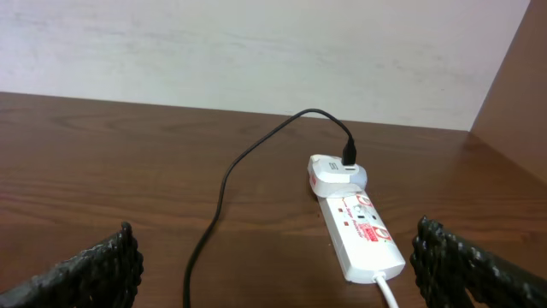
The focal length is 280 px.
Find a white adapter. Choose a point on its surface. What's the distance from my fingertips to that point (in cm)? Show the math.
Where the fingertips would meet: at (270, 254), depth ≈ 9.5 cm
White adapter: at (371, 259), depth ≈ 27.5 cm
Ahead = object depth - fingertip depth = 27.5 - 9.5 = 18.0 cm
Right of the fingertips ≈ 10.0 cm
Down from the fingertips ≈ 7.2 cm
Straight-line distance = √(ahead² + right² + down²) = √(18.0² + 10.0² + 7.2²) = 21.8 cm
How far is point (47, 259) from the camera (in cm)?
26.0
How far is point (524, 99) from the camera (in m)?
0.532
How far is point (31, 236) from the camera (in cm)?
28.0
